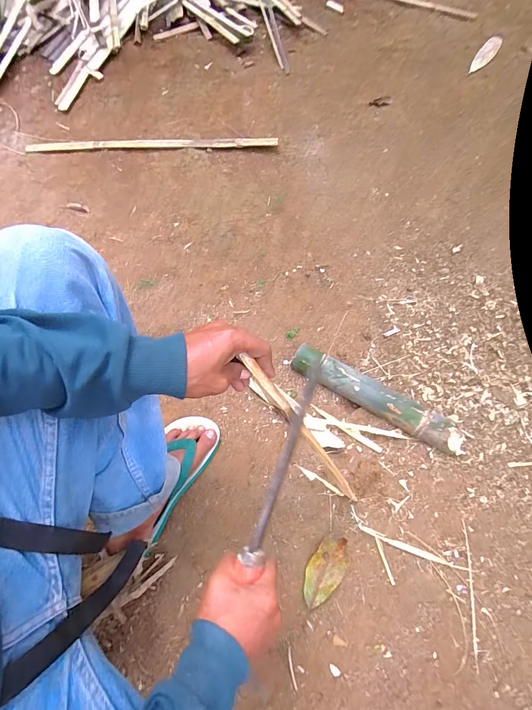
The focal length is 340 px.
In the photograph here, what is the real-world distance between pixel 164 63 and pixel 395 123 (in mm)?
927

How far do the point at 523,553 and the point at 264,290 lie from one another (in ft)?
2.216

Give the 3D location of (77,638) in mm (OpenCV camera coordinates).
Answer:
(-180, 272, 322)

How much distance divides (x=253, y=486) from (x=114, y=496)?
9.10 inches

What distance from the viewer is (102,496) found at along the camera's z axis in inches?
17.22

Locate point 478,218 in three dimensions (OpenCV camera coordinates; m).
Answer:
(0.565, -0.363, 0.897)

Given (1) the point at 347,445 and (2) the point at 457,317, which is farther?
(2) the point at 457,317

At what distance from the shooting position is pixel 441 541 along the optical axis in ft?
1.769

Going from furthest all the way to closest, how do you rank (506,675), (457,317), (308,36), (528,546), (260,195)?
(308,36) > (260,195) > (457,317) > (528,546) > (506,675)

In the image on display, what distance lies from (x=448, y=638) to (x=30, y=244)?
2.350ft

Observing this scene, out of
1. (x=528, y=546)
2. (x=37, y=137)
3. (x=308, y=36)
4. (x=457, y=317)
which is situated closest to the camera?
(x=528, y=546)

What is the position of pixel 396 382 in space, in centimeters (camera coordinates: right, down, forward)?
(26.3, 5.5, 67.8)

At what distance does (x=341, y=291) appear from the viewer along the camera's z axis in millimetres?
803

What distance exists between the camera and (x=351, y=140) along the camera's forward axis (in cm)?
105.8

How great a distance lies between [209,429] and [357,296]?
1.492 feet

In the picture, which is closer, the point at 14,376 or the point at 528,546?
the point at 14,376

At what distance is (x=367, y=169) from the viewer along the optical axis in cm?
101.0

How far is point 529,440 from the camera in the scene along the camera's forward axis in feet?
1.955

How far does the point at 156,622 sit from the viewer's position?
1.632 ft

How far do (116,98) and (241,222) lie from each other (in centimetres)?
84.6

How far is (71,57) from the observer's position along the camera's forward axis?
4.385 feet

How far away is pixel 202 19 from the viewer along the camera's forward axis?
1444 mm
